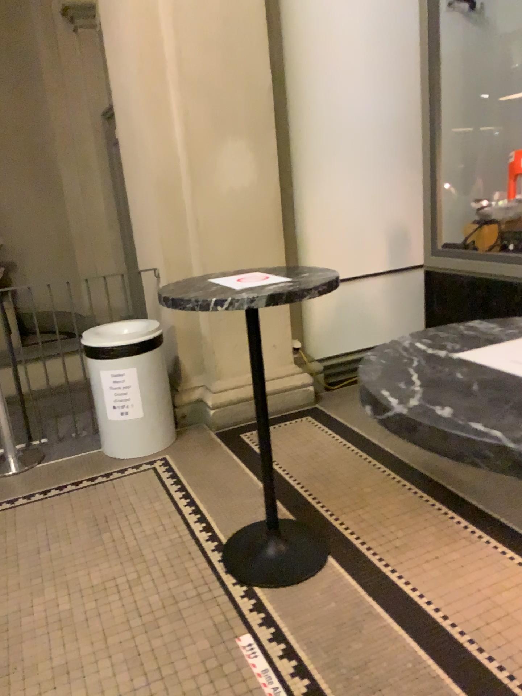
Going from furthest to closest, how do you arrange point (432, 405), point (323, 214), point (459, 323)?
point (323, 214) > point (459, 323) > point (432, 405)

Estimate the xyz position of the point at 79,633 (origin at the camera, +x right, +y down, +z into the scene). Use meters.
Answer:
(-0.62, 1.01, 1.97)

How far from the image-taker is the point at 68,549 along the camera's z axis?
8.07ft

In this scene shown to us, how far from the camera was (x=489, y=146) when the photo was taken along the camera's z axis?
14.6ft

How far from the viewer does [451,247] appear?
3027 mm

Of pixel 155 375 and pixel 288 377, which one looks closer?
pixel 155 375

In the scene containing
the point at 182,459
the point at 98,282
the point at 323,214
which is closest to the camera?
the point at 182,459

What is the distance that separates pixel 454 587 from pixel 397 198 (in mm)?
2913

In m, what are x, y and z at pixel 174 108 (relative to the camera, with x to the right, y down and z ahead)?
(-0.47, -1.28, 3.16)

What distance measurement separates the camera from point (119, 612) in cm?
206

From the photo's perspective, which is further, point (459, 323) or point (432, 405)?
point (459, 323)

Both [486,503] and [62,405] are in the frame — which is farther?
[62,405]

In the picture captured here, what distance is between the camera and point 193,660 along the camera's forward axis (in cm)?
180

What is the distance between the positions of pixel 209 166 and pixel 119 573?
2.21 meters

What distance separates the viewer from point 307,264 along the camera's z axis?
13.2 feet

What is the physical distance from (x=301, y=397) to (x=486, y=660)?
7.19 feet

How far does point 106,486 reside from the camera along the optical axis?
118 inches

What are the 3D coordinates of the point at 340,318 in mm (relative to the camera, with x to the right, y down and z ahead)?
(587, -163, 4195)

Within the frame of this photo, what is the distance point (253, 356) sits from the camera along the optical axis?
2.31 metres

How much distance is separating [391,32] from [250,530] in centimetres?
342

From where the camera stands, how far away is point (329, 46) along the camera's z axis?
3740mm

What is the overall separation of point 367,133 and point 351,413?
1951 mm

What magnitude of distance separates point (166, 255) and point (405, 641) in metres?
2.50
